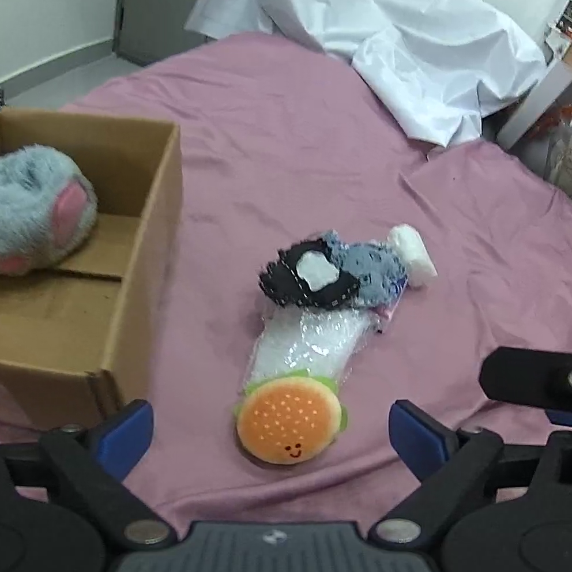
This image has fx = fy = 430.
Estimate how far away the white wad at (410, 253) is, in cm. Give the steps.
Actual size ≈ 5.7 cm
Opposite edges: (395, 226), (428, 285)
Size in pixels = sqrt((428 - 395)^2 + (285 - 226)^2) = 68 px
Distance from the camera = focal length * actual size / size in pixels = 430 * 5.7 / 68 = 36.0 cm
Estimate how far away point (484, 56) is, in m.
0.62
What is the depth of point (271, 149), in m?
0.44
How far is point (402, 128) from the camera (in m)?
0.53
